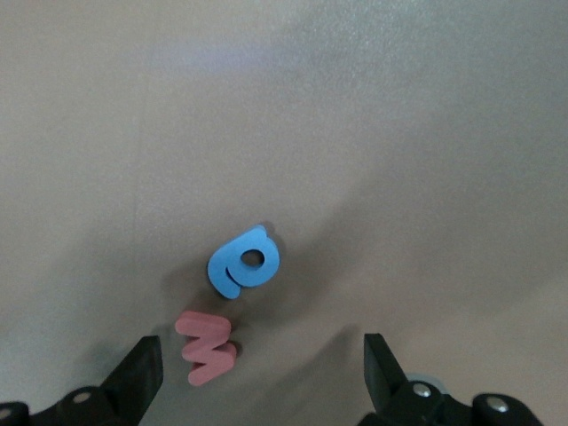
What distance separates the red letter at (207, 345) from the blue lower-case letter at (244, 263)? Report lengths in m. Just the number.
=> 0.043
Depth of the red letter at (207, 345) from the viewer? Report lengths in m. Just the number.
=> 0.160
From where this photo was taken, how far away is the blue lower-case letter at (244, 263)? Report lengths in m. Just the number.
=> 0.156
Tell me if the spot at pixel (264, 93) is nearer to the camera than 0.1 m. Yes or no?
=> No
